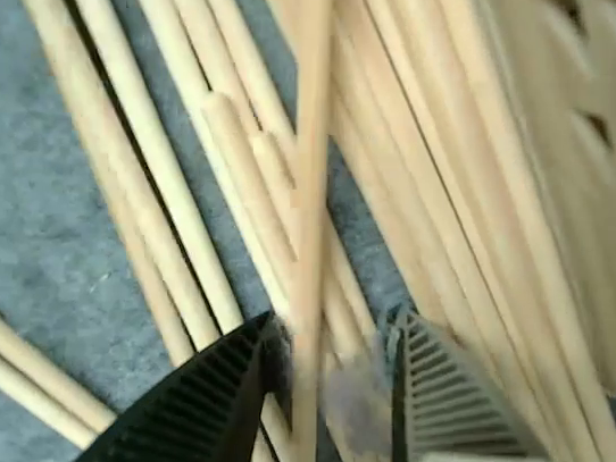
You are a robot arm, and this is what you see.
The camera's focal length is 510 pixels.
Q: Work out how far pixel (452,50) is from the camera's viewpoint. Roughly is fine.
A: 11 cm
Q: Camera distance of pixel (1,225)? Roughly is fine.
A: 11 cm
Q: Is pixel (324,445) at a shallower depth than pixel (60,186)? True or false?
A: false
